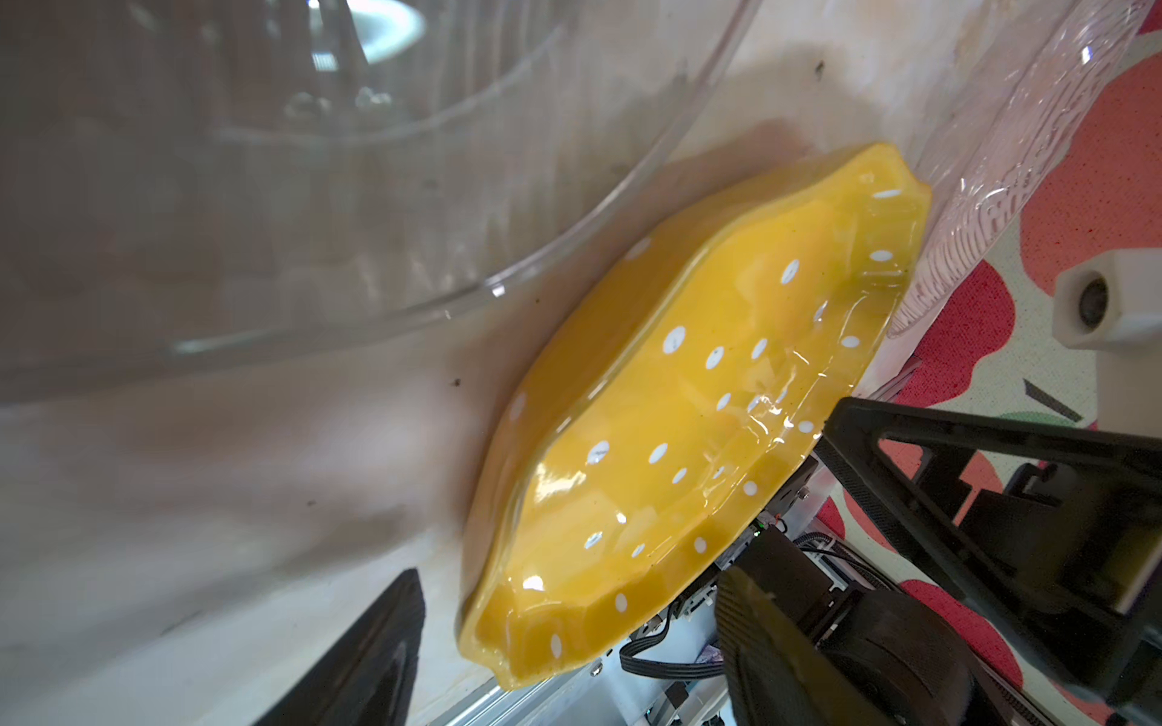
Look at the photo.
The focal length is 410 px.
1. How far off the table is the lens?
66mm.
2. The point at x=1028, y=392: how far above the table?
80mm.
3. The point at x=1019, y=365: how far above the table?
62mm.
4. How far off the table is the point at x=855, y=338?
22mm.
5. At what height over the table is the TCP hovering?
32mm.
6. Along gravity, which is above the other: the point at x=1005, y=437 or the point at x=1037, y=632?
The point at x=1037, y=632.
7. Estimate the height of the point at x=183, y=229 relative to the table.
0mm.
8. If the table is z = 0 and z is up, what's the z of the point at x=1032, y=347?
61mm.
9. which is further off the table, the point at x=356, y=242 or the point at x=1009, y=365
The point at x=1009, y=365.
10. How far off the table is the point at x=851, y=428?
43mm.
